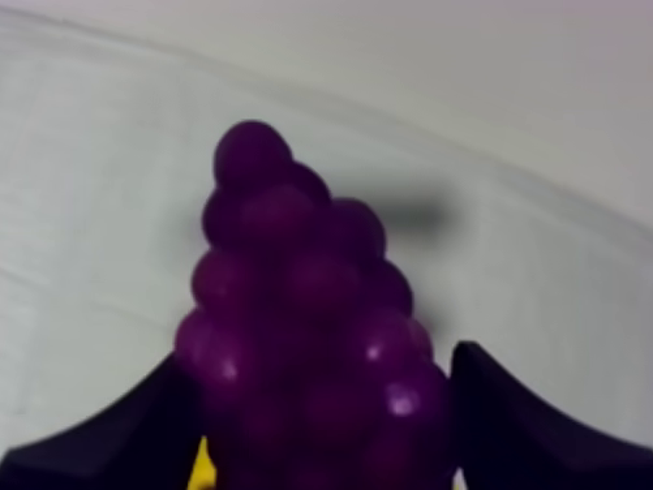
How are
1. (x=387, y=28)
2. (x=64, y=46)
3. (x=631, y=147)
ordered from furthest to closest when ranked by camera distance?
(x=64, y=46) > (x=631, y=147) > (x=387, y=28)

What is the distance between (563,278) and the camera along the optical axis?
36.6cm

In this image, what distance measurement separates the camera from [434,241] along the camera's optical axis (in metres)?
0.354

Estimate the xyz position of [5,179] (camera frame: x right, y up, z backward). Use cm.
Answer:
(-23.3, 4.8, -31.2)

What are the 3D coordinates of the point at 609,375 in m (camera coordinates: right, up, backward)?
(0.231, -0.108, -0.360)

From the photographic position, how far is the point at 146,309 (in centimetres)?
31.5

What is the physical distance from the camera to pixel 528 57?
0.900ft

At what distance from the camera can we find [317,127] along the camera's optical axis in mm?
351

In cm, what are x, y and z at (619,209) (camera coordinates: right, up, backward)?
(24.2, 3.0, -36.9)

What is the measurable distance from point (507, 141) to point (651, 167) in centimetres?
11.5

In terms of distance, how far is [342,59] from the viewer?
317 mm

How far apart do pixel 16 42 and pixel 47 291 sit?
203 millimetres

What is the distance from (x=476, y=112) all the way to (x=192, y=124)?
19.6 cm

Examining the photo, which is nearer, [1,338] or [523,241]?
[1,338]

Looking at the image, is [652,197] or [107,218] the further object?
[652,197]

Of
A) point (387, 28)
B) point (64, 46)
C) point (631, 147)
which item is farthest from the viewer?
point (64, 46)

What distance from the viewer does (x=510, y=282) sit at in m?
0.358

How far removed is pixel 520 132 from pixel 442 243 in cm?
9.7

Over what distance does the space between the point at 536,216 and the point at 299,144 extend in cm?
18.9

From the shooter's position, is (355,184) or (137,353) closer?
(137,353)

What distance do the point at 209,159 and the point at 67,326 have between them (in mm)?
149

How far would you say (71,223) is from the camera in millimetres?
316

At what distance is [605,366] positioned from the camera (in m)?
0.360
